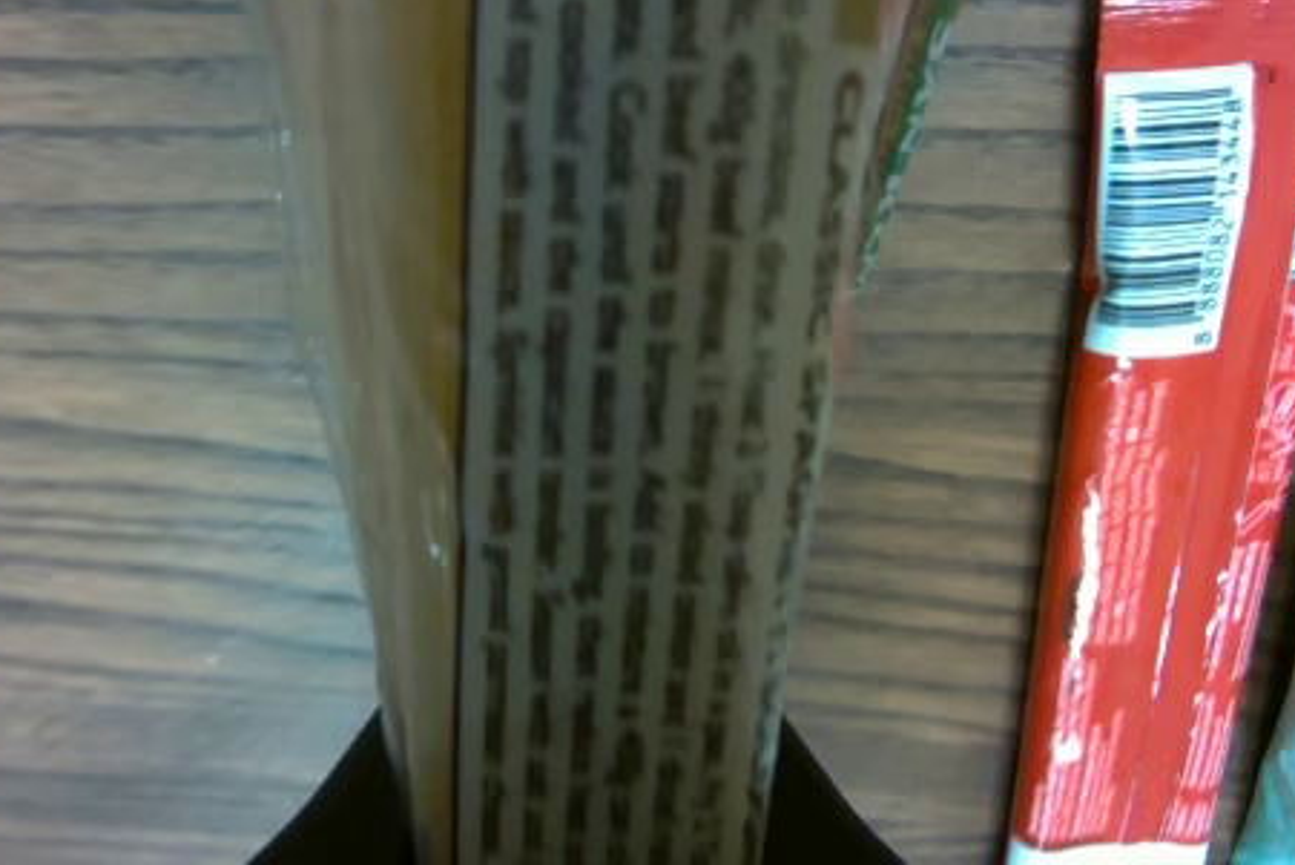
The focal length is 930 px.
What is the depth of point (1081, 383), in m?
0.119
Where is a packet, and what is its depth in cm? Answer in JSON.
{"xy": [1250, 58], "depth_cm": 10.2}
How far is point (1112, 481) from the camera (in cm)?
12.2
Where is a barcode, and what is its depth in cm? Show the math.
Location: (1172, 113)
Opposite edges: (1161, 353), (1180, 69)
Apparent size = sqrt((1180 - 1161)^2 + (353 - 69)^2) = 285 px
Physical size ≈ 3.4 cm
Distance from the camera = focal length * physical size / apparent size = 930 * 3.4 / 285 = 11.1 cm
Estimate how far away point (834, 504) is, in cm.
12.8
